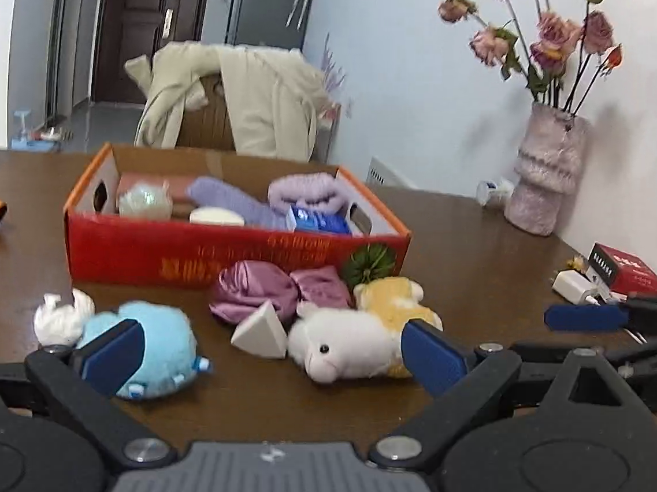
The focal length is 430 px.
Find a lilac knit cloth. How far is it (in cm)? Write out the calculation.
Pixel: (319, 193)
Edge pixels: (268, 193), (344, 193)
Apparent span = 344 - 268 = 76 px
Physical span ≈ 9.9 cm
Distance from the camera = focal length × physical span / apparent span = 430 × 9.9 / 76 = 56.0 cm
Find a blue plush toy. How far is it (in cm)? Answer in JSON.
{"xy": [171, 365], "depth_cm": 26.0}
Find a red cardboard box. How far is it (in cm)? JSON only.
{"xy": [110, 248], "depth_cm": 35.7}
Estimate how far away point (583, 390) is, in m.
0.07
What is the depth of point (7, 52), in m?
2.21
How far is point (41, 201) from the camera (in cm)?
50.2
